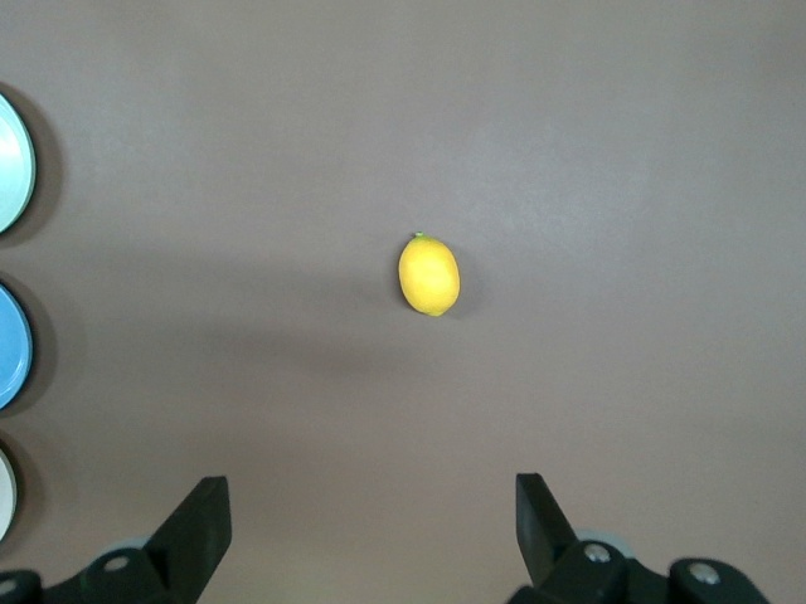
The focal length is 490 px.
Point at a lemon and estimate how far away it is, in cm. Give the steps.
Pixel: (430, 271)
Edge pixels: (428, 237), (428, 315)
Size in the image = 315 - 237 = 78 px
Actual size ≈ 8.3 cm
Depth = focal length * actual size / size in the image = 490 * 8.3 / 78 = 52.1 cm
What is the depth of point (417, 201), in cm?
55.8
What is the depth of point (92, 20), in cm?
55.0
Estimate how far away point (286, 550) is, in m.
0.625
